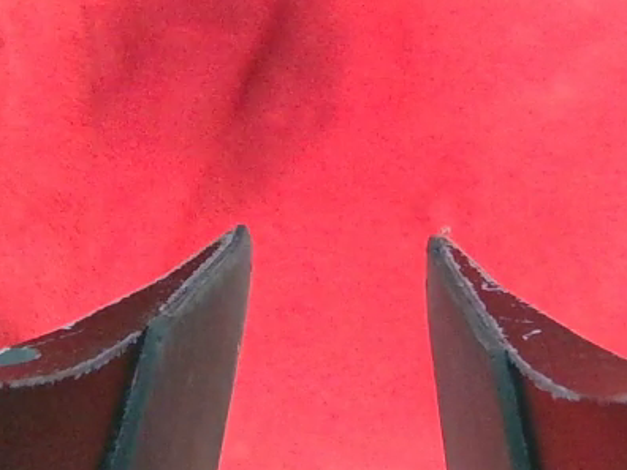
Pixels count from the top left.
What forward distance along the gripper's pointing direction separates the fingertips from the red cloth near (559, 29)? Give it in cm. 9.9
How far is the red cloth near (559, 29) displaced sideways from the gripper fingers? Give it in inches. right by 2.9
